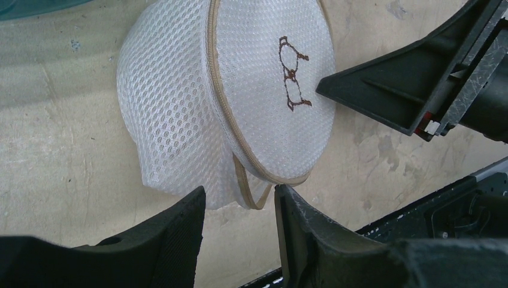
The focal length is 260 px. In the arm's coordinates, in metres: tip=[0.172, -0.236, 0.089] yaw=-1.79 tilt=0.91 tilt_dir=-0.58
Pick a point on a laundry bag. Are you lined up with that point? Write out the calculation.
Laundry bag: at (226, 61)
Spot straight below the gripper: (235, 186)
Offset right in the picture: about -0.012 m
Offset up in the picture: about 0.070 m
Picture right, in the arm's axes = (cos(yaw), sin(yaw)) = (cos(-1.79), sin(-1.79)) = (-0.217, -0.976)
Picture up, in the arm's axes = (-sin(yaw), cos(yaw)) = (0.976, -0.217)
Move = offset right * picture right + offset up * picture up = -0.012 * (-0.217, -0.976) + 0.070 * (0.976, -0.217) = (0.071, -0.003) m
Goal = tip + move = (0.172, -0.236) + (0.071, -0.003) = (0.243, -0.239) m
Distance to move = sqrt(0.071^2 + (-0.003)^2) = 0.071 m
Lined up (within 0.02 m)? 0.071 >= 0.02, so no
